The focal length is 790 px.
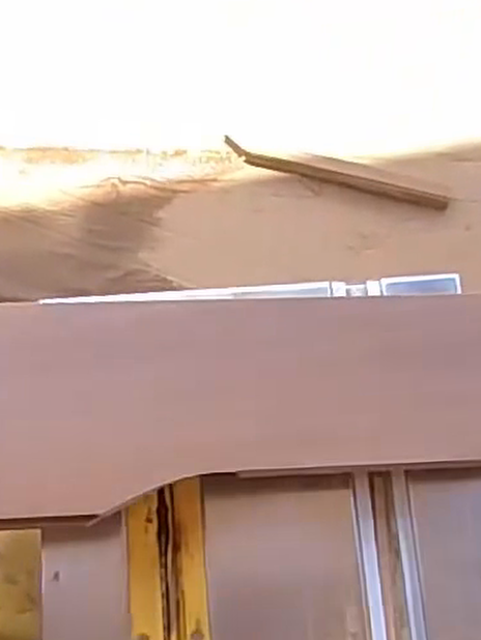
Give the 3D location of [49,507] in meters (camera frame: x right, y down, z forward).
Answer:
(-0.116, 0.114, 0.466)

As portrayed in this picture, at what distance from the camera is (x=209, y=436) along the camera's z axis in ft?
1.621

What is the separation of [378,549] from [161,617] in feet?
0.477

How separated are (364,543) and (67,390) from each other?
8.37 inches

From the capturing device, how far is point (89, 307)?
1.609 feet

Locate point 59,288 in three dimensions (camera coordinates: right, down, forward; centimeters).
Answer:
(-19.0, -3.2, 82.7)

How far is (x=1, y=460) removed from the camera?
461 mm

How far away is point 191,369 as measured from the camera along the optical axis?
49.9cm

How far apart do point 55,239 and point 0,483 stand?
1.395ft

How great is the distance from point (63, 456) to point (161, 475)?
6.2 centimetres

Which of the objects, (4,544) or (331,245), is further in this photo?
(331,245)

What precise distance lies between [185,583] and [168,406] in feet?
0.371

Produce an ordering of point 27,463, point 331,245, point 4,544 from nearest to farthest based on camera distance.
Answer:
point 27,463
point 4,544
point 331,245

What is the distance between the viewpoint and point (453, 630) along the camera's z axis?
0.483 metres

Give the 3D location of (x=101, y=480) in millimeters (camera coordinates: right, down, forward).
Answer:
(-87, 100, 480)

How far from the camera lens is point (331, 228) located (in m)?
0.868

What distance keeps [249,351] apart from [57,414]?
0.412 feet

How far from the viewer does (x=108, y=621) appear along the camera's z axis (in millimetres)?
477

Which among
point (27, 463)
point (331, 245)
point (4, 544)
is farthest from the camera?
point (331, 245)

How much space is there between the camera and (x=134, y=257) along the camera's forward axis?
840 millimetres

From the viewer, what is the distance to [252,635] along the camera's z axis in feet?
1.575

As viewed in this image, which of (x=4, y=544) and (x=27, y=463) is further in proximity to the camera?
(x=4, y=544)
